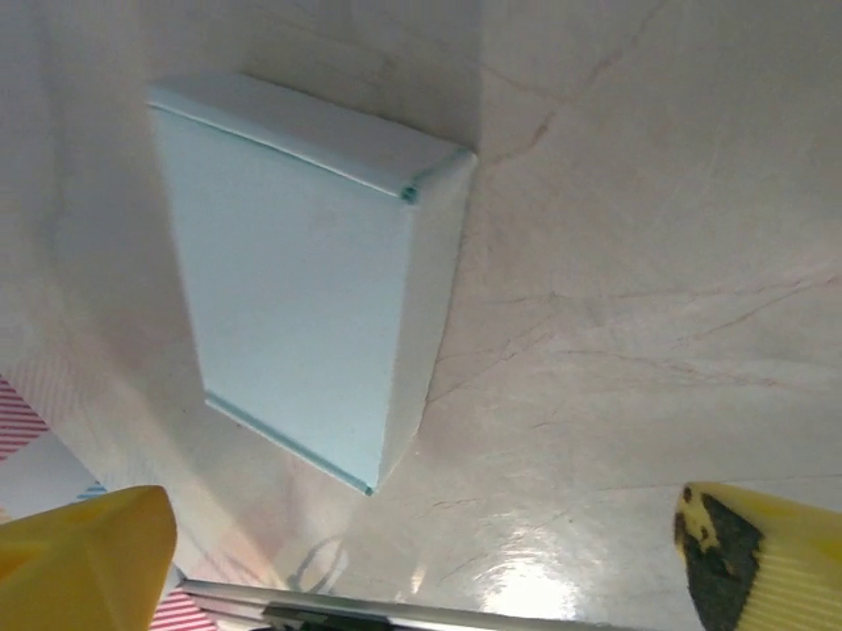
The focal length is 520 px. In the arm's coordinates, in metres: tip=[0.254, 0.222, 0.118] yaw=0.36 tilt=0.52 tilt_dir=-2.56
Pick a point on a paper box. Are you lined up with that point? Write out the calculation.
Paper box: pixel (317, 210)
Going straight down, the gripper lands at: (579, 267)
Gap right in the picture ≈ -0.072 m
Gap up in the picture ≈ 0.023 m
Picture right, in the arm's axes = (cos(yaw), sin(yaw)) = (cos(0.36), sin(0.36)) = (0.936, 0.352)
Picture up, in the arm's axes = (-sin(yaw), cos(yaw)) = (-0.352, 0.936)
Move = gap right · picture right + gap up · picture up = -0.072 · (0.936, 0.352) + 0.023 · (-0.352, 0.936) = (-0.075, -0.004) m
Target = tip + move = (0.254, 0.222) + (-0.075, -0.004) = (0.179, 0.218) m
Distance to move = √((-0.075)² + (-0.004)²) = 0.075 m
Lined up (within 0.02 m)? 0.075 ≥ 0.02, so no
